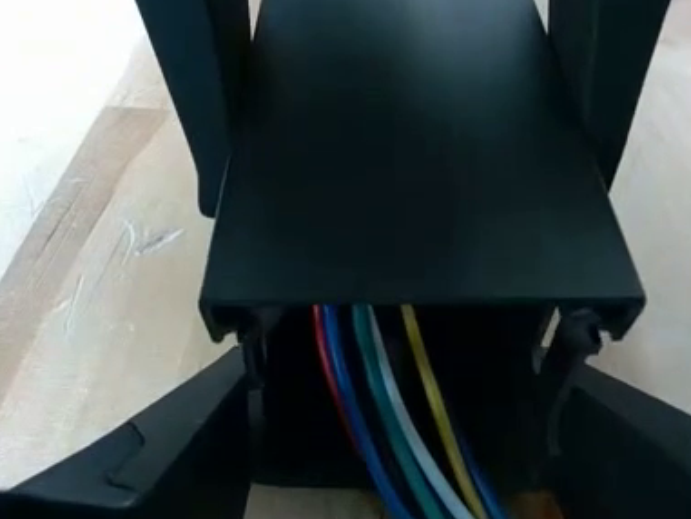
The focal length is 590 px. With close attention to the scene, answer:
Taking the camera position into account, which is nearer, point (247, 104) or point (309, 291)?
point (309, 291)

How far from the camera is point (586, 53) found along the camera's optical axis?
0.269 feet

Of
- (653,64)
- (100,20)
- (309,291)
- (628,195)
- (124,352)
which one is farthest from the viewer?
(100,20)

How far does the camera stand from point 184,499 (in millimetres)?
63

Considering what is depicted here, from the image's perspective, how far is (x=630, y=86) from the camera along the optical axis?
0.268 ft

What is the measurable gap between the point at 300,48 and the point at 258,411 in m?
0.06

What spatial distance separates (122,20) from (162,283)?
0.370 feet

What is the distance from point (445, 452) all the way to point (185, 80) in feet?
0.23

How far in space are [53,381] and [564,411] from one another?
0.09 meters

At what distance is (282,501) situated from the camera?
0.10 m

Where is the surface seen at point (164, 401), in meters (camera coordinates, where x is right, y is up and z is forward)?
(-0.025, -0.019, 0.079)

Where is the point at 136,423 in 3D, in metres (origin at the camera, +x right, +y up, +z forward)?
(-0.026, -0.021, 0.073)

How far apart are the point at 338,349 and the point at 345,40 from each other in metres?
0.05

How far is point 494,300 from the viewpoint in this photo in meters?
0.07

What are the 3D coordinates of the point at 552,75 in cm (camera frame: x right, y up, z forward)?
(3.3, 2.9, 9.3)

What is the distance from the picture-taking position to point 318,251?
0.07m

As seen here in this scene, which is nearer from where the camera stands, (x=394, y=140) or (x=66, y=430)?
(x=394, y=140)

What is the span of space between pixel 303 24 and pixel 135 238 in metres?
0.06

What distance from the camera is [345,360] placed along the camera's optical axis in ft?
0.31

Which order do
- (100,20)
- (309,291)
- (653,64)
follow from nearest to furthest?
(309,291) < (653,64) < (100,20)

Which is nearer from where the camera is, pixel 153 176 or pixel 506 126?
pixel 506 126

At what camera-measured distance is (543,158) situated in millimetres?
81

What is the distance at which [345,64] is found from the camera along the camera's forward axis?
0.10 m
